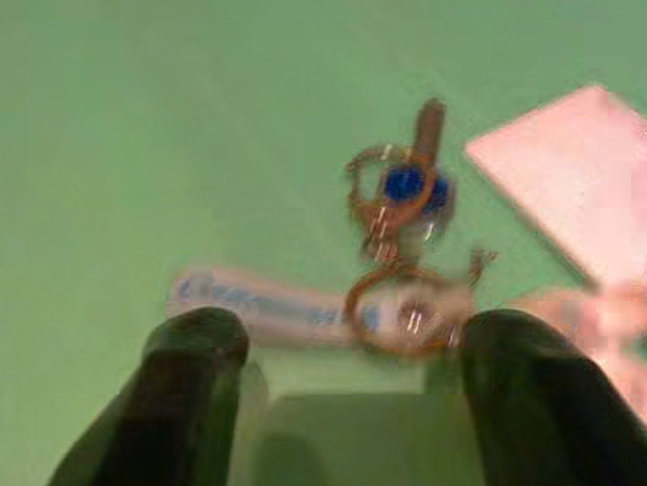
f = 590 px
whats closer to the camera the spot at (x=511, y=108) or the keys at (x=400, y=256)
The keys at (x=400, y=256) is closest.

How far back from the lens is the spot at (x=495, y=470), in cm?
About 8.7 centimetres from the camera.

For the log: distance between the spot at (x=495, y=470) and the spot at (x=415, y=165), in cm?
Straight line: 9.7 centimetres.

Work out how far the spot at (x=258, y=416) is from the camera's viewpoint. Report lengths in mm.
The camera is 130 millimetres from the spot at (x=258, y=416).

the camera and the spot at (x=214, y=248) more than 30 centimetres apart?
No

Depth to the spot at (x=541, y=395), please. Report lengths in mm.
72 millimetres.

